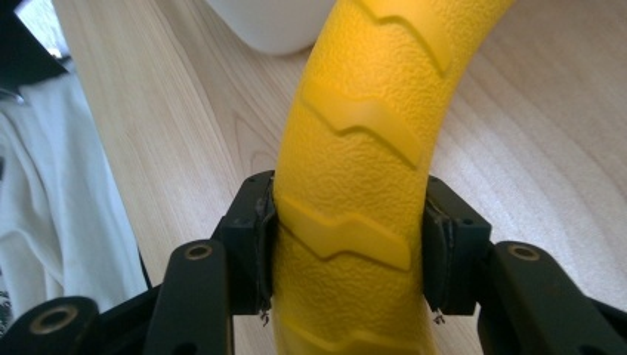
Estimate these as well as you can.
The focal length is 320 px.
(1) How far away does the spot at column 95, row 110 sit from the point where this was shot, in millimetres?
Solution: The spot at column 95, row 110 sits about 245 millimetres away.
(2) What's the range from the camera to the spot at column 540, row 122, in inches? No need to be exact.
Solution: Roughly 6 inches from the viewpoint.
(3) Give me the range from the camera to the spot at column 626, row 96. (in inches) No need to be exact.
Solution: Roughly 6 inches from the viewpoint.
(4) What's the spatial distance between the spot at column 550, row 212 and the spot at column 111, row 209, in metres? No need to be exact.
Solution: Roughly 0.33 metres in a straight line.
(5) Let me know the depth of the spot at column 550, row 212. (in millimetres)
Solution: 149 millimetres or so.
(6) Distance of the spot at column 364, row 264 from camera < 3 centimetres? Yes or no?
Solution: No
